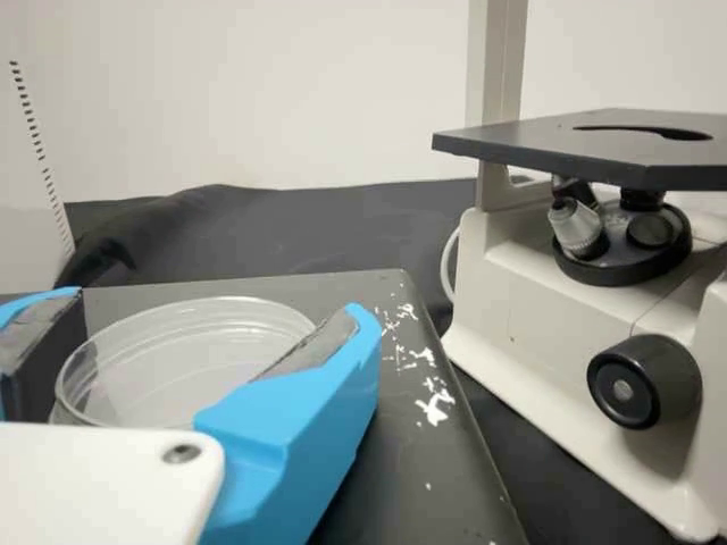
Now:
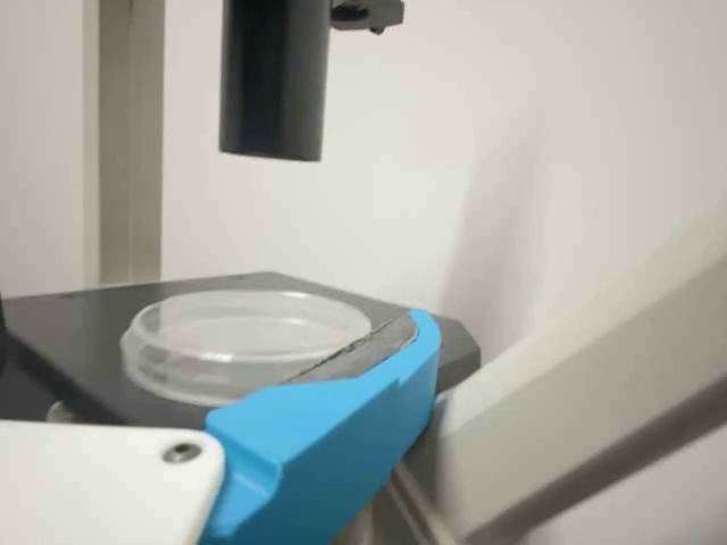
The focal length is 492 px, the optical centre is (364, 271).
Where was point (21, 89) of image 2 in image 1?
[323, 41]
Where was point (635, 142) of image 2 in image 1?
out of view
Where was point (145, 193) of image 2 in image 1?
[505, 92]
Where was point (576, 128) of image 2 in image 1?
out of view
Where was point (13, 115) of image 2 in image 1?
[317, 64]
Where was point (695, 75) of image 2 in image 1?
out of view
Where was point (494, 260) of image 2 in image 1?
out of view
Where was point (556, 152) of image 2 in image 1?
out of view
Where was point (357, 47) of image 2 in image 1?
out of view
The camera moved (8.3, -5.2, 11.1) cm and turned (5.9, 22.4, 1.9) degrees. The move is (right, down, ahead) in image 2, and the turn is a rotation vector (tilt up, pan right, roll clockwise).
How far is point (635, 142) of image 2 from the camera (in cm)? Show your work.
Match in image 1: out of view, so can't triangulate
Depth ≈ 34.4 cm
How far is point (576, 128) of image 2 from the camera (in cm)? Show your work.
Match in image 1: out of view, so can't triangulate
Depth ≈ 36.3 cm
